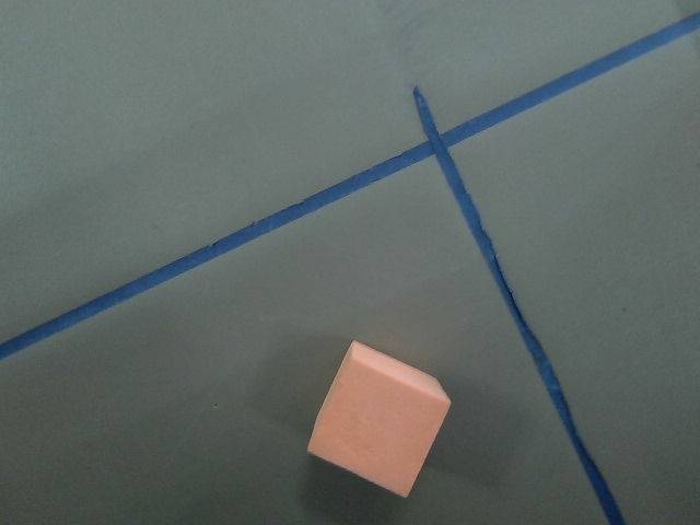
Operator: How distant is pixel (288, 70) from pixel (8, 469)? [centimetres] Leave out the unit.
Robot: 33.4
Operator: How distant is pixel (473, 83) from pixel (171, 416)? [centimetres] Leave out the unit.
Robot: 30.2
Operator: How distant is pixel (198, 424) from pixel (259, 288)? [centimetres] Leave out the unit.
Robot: 10.2
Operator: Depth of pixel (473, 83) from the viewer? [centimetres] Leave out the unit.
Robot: 33.7
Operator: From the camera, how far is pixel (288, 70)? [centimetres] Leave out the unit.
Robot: 33.9
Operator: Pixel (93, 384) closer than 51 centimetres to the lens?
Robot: yes
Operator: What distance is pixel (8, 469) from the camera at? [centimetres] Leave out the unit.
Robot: 34.9
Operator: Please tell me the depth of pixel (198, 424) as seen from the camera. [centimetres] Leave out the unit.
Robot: 34.5
